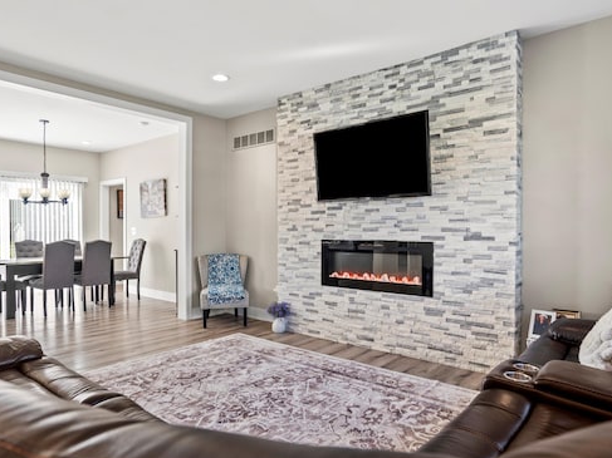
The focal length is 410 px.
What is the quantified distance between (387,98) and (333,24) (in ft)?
3.60

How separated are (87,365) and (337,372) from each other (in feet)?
7.02

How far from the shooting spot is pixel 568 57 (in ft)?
10.8

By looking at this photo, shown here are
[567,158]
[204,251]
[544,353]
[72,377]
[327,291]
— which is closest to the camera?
[72,377]

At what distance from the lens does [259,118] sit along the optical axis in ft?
17.7

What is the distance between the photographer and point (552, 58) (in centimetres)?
337

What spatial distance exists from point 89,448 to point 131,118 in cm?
595

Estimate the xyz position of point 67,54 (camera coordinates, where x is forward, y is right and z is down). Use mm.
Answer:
(3548, -2136, -1560)

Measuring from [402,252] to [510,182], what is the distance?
112cm

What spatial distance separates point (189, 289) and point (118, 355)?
1.66 meters

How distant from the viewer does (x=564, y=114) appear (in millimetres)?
3298

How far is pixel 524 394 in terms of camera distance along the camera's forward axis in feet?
5.54

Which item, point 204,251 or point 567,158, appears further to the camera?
point 204,251

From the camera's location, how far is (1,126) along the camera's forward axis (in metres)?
5.96

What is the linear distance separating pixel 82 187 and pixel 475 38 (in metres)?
7.49

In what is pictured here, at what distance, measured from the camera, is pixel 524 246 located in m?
3.46

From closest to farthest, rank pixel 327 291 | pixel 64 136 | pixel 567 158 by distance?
pixel 567 158
pixel 327 291
pixel 64 136

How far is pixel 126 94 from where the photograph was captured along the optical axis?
4.66m

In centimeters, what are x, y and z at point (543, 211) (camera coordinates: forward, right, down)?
(338, 192, -14)

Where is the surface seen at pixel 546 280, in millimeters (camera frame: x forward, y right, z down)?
(3386, 1944, 419)

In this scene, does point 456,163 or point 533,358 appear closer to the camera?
point 533,358

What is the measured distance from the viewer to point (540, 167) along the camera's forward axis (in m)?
3.39

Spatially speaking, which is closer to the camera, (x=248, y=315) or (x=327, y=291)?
(x=327, y=291)
